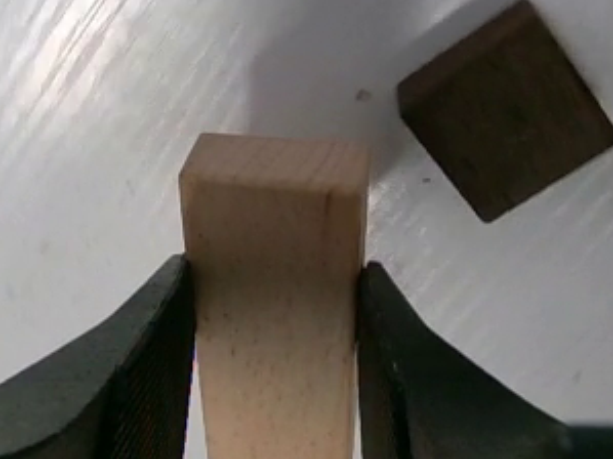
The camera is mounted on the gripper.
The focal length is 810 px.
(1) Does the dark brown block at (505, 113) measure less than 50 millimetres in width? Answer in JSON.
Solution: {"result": true}
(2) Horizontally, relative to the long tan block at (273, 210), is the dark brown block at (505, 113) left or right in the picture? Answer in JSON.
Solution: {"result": "right"}
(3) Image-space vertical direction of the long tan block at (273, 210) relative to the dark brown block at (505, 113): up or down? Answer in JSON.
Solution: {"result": "down"}
